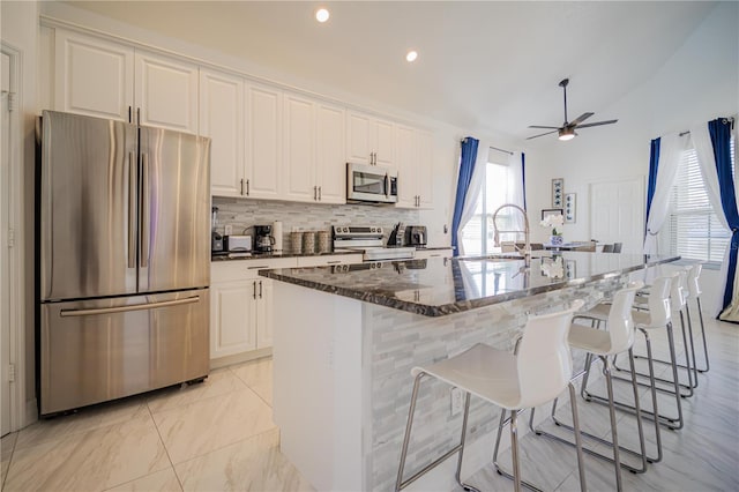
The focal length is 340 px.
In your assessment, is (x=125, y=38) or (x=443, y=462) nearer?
(x=443, y=462)

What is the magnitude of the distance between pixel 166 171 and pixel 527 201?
5988 millimetres

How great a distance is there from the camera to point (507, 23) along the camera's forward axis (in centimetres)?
354

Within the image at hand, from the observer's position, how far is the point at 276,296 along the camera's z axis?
162cm

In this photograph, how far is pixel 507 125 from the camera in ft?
18.4

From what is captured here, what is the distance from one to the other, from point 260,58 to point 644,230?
600 cm

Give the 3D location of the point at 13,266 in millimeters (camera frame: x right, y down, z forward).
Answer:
(-1937, 110, 1828)

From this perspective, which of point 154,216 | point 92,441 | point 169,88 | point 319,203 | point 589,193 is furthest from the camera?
point 589,193

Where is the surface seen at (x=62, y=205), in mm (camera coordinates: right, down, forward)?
(-1764, -236, 1935)

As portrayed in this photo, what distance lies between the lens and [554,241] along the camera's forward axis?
5098mm

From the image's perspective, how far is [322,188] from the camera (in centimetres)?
354

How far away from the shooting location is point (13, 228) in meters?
1.82

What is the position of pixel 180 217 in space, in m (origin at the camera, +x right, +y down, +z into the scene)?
(-1.29, -0.19, 2.30)

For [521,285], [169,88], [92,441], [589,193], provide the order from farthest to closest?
[589,193]
[169,88]
[92,441]
[521,285]

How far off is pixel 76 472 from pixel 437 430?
5.40ft

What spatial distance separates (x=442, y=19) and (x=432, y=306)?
3483 millimetres

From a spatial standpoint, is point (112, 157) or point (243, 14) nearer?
point (112, 157)

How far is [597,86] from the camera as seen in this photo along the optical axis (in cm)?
516

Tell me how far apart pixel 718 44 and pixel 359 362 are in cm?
663

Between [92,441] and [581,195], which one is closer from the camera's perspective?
[92,441]

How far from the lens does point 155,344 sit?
7.25 feet

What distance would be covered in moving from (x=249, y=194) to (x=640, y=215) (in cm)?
591

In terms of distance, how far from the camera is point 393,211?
4.54 m
